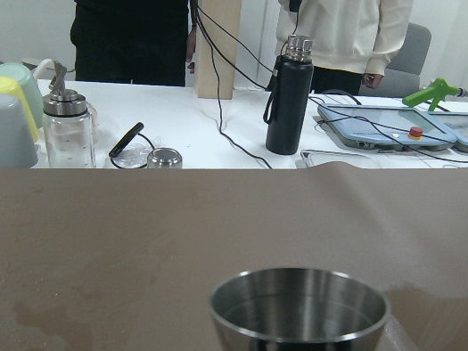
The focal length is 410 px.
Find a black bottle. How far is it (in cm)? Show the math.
Position in the image: (289, 99)
Edge pixels: (276, 153), (302, 35)
Span in the image = sqrt((302 - 276)**2 + (153 - 35)**2) = 121 px
Actual span ~ 22.9 cm
Distance = focal length * actual span / span in the image = 410 * 22.9 / 121 = 77.6 cm
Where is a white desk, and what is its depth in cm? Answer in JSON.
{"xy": [230, 147], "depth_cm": 86.2}
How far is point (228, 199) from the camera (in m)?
0.49
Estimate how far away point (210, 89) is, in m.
1.08
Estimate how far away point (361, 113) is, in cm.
106.8
